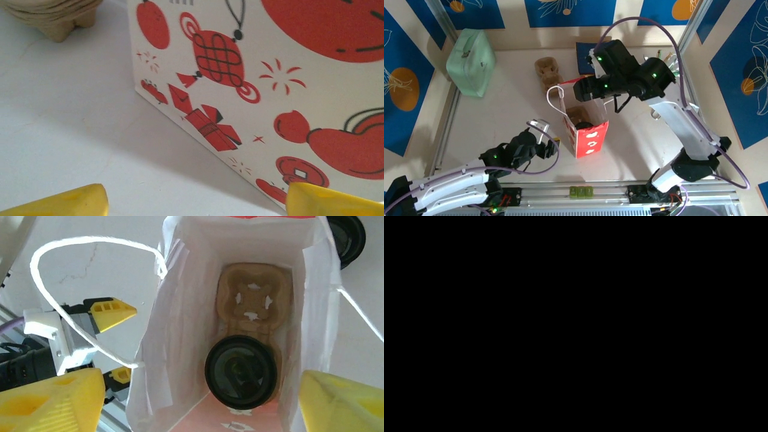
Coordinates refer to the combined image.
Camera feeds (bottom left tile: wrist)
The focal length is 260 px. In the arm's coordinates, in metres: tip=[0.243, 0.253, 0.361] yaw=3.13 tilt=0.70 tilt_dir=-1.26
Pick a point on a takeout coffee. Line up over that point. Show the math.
Takeout coffee: at (242, 370)
Where the gripper would land: (249, 354)
Offset right in the picture ≈ -0.010 m
Offset up in the picture ≈ -0.019 m
Picture right, in the arm's axes = (cos(yaw), sin(yaw)) = (cos(3.13), sin(3.13)) = (-1.000, 0.012)
Picture up, in the arm's axes = (-sin(yaw), cos(yaw)) = (-0.012, -1.000)
Move = offset right · picture right + offset up · picture up = -0.010 · (-1.000, 0.012) + (-0.019) · (-0.012, -1.000) = (0.010, 0.019) m
Target = tip + move = (0.243, 0.253) + (0.010, 0.019) = (0.253, 0.272) m
Distance to move = √(0.010² + 0.019²) = 0.021 m
Lined up before moving (within 0.02 m)? 0.021 ≥ 0.02, so no
